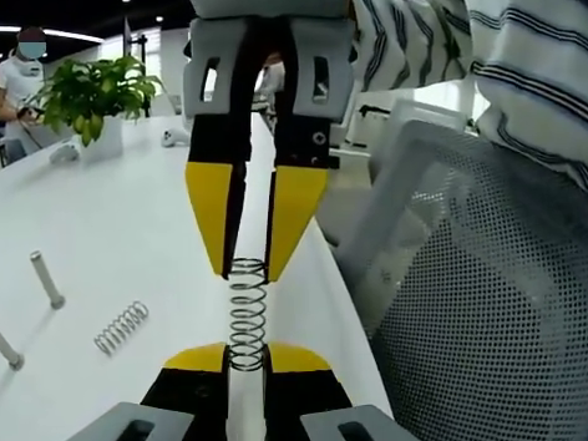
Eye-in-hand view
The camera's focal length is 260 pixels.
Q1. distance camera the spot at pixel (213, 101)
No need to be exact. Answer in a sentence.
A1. The spot at pixel (213, 101) has a depth from the camera of 0.10 m.

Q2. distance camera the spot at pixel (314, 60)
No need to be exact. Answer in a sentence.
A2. The spot at pixel (314, 60) has a depth from the camera of 0.10 m.

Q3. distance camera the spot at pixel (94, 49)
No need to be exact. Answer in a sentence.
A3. The spot at pixel (94, 49) has a depth from the camera of 3.53 m.

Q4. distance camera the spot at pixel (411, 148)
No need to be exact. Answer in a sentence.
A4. The spot at pixel (411, 148) has a depth from the camera of 0.24 m.

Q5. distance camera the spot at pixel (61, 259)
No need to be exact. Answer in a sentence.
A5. The spot at pixel (61, 259) has a depth from the camera of 0.22 m.

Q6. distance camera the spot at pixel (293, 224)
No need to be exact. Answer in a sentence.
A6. The spot at pixel (293, 224) has a depth from the camera of 0.10 m.

